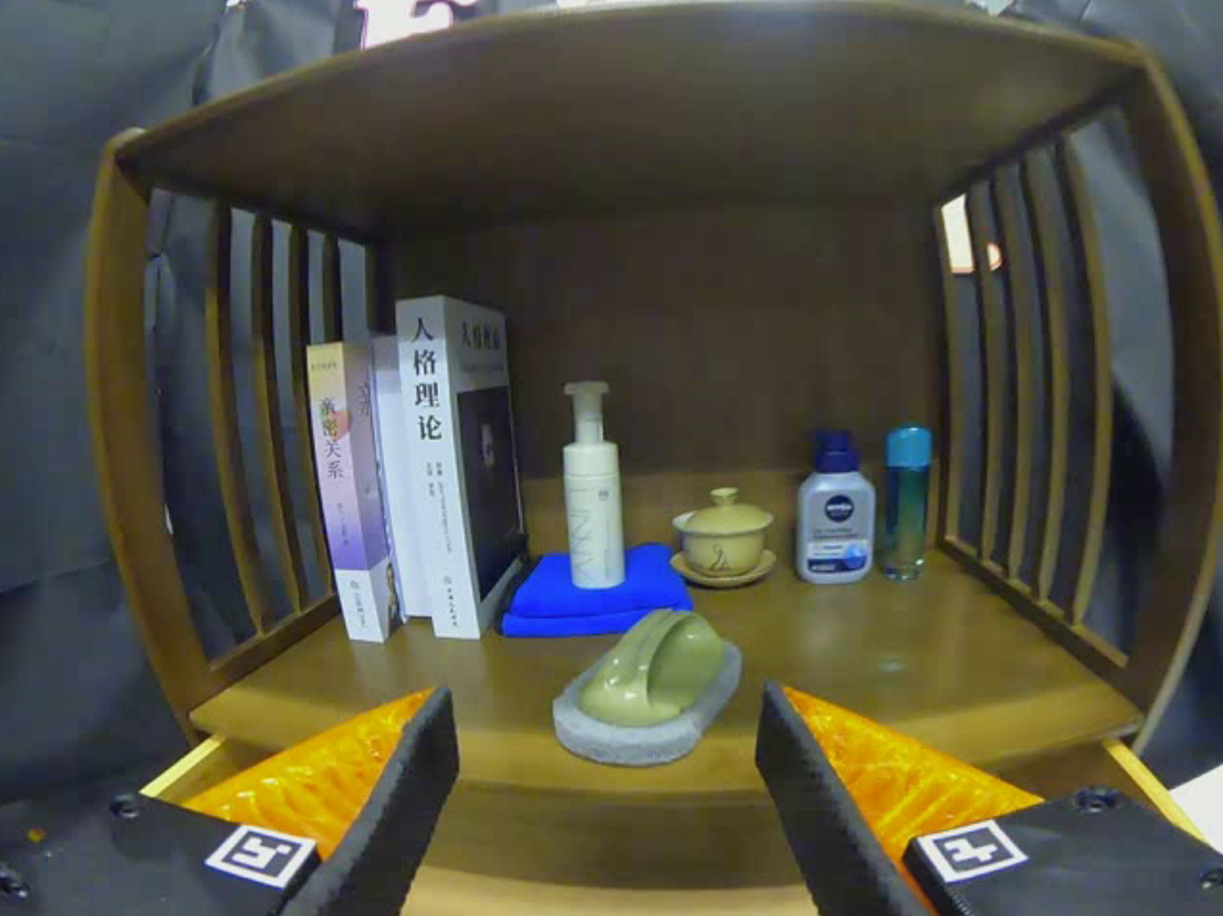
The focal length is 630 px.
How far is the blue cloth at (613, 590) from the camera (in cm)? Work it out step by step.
Actual size ≈ 12.4 cm
Edge pixels: (512, 602), (684, 582)
Size in pixels = √((684 − 512)² + (602 − 582)²) = 173 px
Distance from the camera = focal length × actual size / size in pixels = 630 × 12.4 / 173 = 45.2 cm
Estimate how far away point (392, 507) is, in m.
0.42
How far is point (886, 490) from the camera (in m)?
0.48
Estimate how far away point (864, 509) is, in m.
0.47
